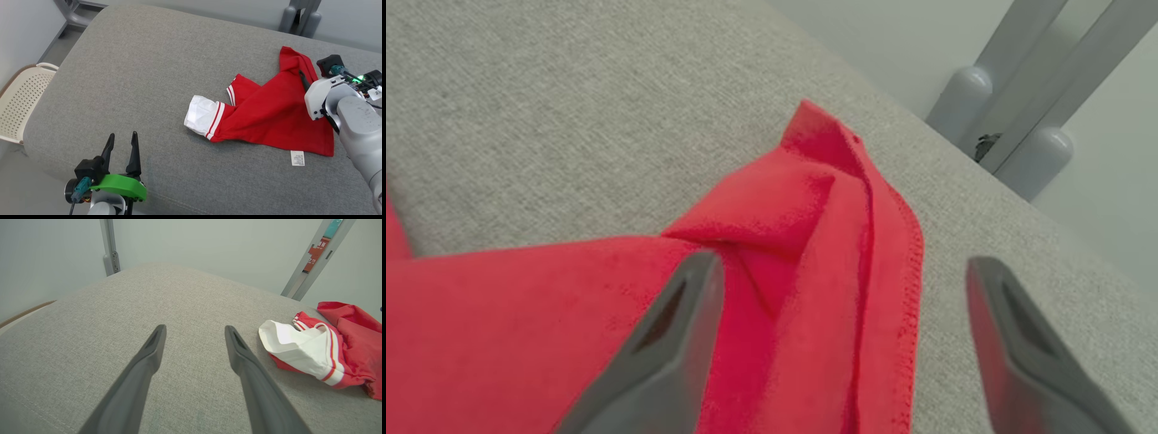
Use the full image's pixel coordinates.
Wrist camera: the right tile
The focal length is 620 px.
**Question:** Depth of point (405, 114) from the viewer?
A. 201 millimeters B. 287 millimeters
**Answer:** A

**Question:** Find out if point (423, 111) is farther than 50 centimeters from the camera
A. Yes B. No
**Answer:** B

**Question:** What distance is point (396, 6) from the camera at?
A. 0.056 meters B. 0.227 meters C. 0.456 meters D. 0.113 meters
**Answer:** B

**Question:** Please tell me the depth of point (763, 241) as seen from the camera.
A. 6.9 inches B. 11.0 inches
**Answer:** A

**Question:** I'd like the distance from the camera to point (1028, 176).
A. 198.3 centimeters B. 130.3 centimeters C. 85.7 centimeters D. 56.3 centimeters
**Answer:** D

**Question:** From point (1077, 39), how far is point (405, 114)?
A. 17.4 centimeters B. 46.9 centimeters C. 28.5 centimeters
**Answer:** B

